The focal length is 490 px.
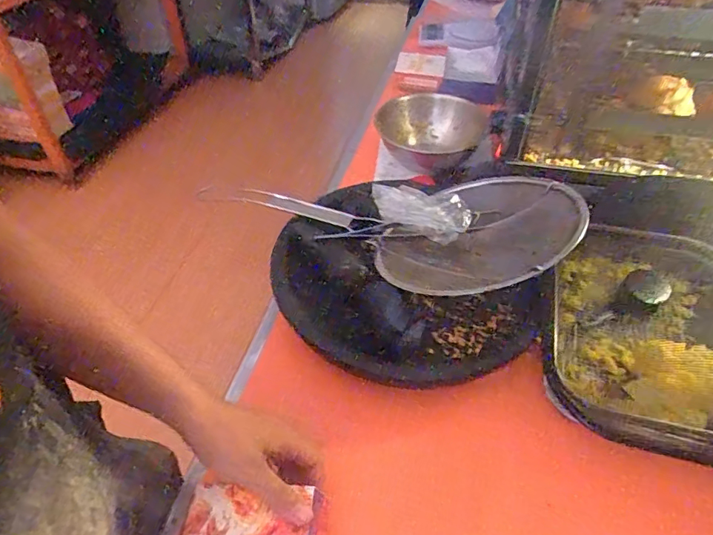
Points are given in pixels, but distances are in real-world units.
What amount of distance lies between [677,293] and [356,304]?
432mm

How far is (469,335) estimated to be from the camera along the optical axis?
0.572m

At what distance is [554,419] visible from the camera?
52.0cm

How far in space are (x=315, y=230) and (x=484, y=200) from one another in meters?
0.232

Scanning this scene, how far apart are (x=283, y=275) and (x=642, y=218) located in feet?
1.585

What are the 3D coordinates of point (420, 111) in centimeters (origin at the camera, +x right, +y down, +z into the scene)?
(12.0, -29.2, 91.6)

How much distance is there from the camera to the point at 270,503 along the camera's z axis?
0.401 m

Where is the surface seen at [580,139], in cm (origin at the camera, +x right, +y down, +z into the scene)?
(33.0, -18.8, 72.1)

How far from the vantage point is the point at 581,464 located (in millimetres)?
499

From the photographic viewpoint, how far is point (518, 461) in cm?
52.3

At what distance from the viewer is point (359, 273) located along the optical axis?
60.1 centimetres

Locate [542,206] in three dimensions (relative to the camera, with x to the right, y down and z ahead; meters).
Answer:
(0.229, -0.075, 0.600)

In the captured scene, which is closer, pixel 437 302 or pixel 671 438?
pixel 671 438

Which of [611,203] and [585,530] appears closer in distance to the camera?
[585,530]

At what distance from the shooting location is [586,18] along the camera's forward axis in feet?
2.571

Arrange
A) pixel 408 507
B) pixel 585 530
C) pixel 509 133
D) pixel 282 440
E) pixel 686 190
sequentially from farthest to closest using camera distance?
pixel 509 133, pixel 686 190, pixel 408 507, pixel 585 530, pixel 282 440

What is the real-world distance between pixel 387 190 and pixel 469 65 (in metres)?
0.771

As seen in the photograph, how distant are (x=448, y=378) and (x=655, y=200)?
374mm

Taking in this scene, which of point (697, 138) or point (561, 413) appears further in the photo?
point (697, 138)

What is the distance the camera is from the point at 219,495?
41.4 centimetres

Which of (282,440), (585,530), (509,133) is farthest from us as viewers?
(509,133)

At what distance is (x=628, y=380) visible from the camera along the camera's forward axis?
548mm

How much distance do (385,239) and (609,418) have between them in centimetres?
31.6
